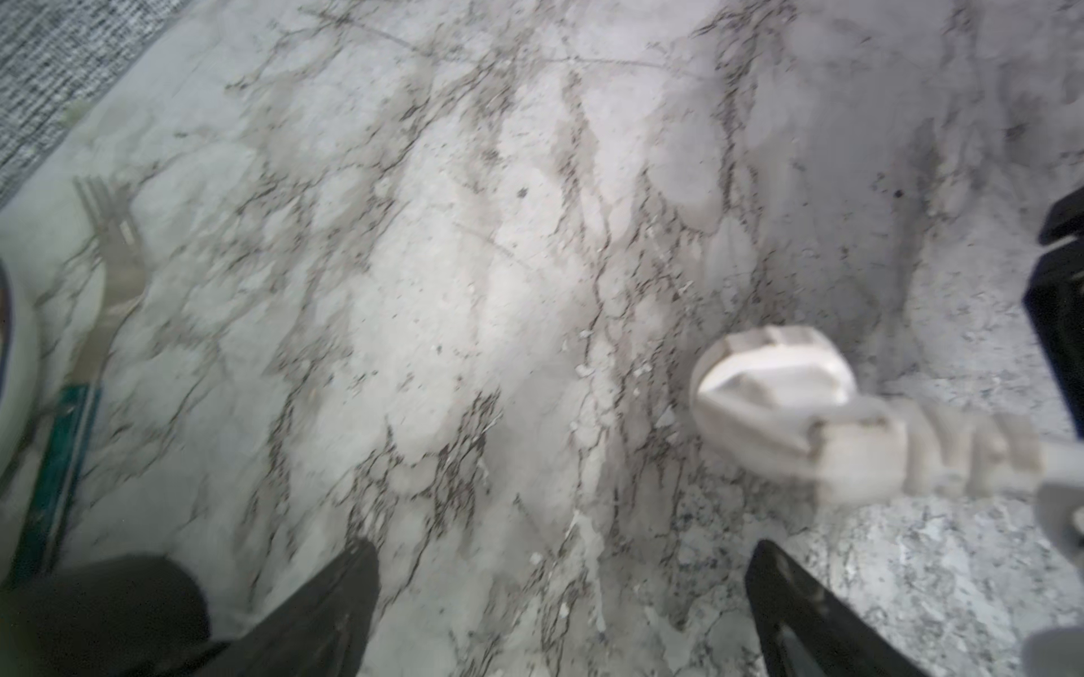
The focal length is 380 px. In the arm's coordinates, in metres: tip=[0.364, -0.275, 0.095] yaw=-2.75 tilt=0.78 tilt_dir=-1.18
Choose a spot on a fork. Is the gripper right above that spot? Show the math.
Fork: at (107, 210)
Where the gripper would land: (555, 519)
Gap right in the image ≈ -0.260 m
Gap up in the image ≈ 0.157 m
Image right, in the arm's axes = (cos(yaw), sin(yaw)) = (cos(-2.75), sin(-2.75)) = (-0.924, -0.382)
Image up, in the arm's axes = (-sin(yaw), cos(yaw)) = (0.382, -0.924)
Move = gap right * image right + gap up * image up = -0.260 * (-0.924, -0.382) + 0.157 * (0.382, -0.924) = (0.300, -0.046) m
Target = tip + move = (0.364, -0.275) + (0.300, -0.046) = (0.664, -0.321) m
Distance to move = sqrt(0.300^2 + (-0.046)^2) = 0.304 m
Lined up (within 0.02 m)? 0.304 >= 0.02, so no
